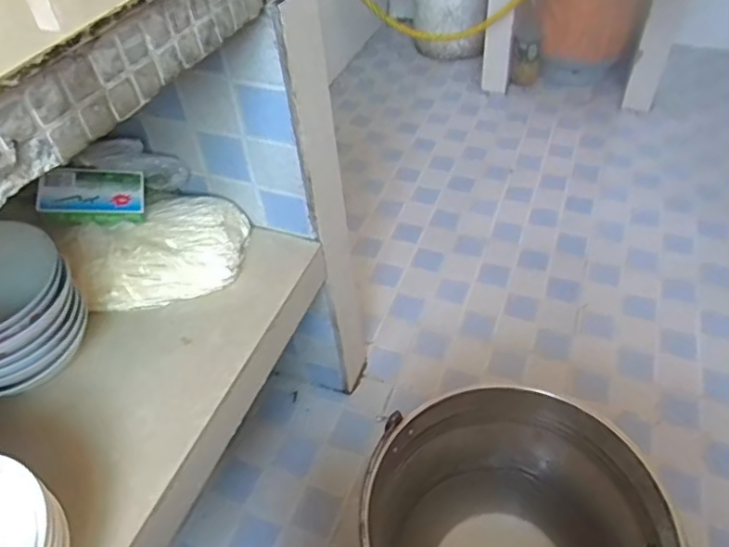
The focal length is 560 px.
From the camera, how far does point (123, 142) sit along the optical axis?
71.8cm

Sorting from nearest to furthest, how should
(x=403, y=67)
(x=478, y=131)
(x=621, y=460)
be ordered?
(x=621, y=460) < (x=478, y=131) < (x=403, y=67)

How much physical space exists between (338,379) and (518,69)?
1.194 metres

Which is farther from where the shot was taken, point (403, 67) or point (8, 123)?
point (403, 67)

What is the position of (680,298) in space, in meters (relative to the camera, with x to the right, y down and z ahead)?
(0.647, 0.050, 1.134)

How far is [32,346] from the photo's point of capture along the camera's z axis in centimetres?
54.0

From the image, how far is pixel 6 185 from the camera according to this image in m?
0.333

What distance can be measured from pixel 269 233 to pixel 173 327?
186 mm

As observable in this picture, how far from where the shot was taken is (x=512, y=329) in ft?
3.646

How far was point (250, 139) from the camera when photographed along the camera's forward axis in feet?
2.196

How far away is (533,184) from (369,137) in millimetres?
517

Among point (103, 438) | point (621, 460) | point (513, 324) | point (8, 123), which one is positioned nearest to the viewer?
point (8, 123)

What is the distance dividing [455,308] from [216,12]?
2.660 ft

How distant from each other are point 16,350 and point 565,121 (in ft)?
4.727

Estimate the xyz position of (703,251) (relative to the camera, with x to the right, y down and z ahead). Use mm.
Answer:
(765, -49, 1246)

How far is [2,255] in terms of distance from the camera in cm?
54.0

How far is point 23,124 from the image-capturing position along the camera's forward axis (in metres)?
0.329

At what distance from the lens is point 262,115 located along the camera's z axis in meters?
0.637

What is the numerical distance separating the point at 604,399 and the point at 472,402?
0.395m

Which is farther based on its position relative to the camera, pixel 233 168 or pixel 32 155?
pixel 233 168

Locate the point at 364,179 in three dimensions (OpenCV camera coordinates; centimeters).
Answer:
(-0.1, -25.0, 147.4)

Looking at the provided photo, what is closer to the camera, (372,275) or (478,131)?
(372,275)

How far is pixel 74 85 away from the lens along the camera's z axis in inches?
13.90
